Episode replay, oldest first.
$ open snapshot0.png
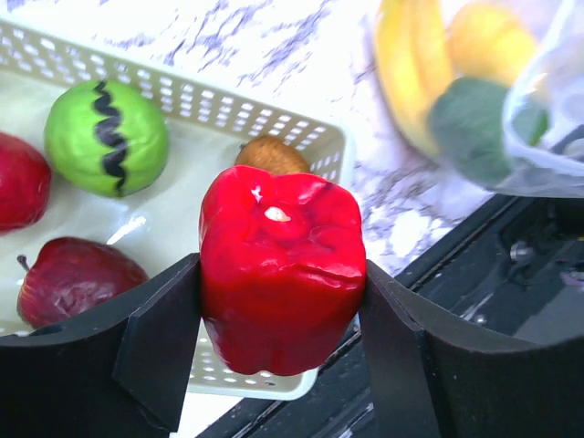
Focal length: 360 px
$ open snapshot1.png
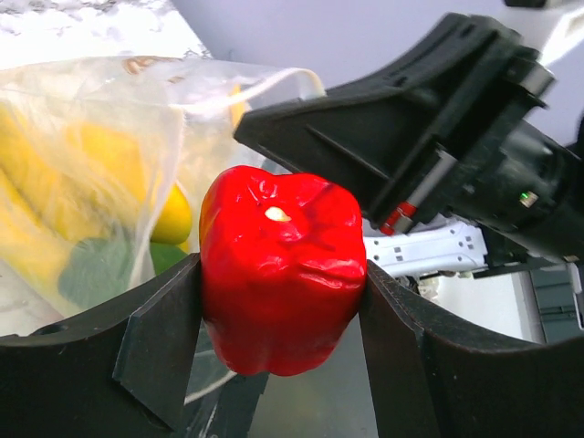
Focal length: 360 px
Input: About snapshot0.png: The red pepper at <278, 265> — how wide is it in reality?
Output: About 56 mm.
